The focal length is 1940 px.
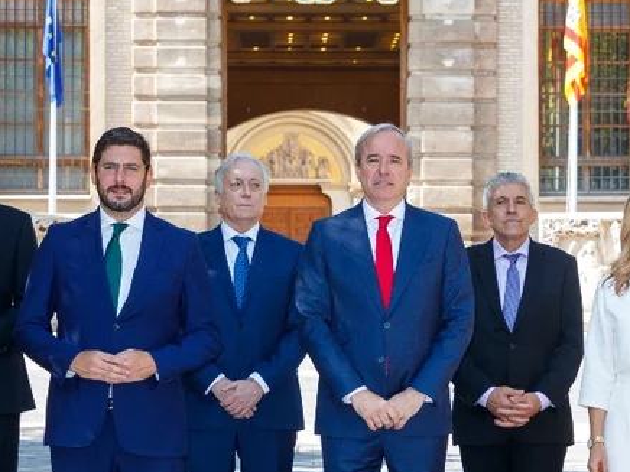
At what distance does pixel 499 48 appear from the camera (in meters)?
25.9

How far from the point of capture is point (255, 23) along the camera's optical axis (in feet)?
115

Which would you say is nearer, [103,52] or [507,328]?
[507,328]

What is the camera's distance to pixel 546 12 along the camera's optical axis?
85.5 ft

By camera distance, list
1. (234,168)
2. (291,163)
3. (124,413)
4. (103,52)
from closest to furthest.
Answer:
(124,413), (234,168), (103,52), (291,163)

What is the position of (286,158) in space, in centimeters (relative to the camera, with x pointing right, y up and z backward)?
(-53, 148, -3694)

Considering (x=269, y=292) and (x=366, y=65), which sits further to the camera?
(x=366, y=65)

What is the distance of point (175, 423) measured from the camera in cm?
697

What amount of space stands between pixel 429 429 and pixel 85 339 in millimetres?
1283

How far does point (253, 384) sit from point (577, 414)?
10.2 m

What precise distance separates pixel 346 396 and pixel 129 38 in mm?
19303

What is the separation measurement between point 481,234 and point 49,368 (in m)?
19.1

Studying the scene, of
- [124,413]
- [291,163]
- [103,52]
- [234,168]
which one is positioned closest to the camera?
[124,413]

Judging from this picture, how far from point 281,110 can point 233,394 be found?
32.1 metres

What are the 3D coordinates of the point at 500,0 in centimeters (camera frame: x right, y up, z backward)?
(248, 314, -2588)

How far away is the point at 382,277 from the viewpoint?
7.17 meters

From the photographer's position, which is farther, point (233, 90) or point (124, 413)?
point (233, 90)

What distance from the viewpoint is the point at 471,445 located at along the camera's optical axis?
794 centimetres

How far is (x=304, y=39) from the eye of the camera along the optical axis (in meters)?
37.1

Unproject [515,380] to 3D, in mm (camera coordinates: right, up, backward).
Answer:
(814, -588, -7903)

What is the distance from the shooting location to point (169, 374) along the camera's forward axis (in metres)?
6.87

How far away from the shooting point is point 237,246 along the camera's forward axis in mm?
8115

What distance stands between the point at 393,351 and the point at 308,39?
30368 millimetres
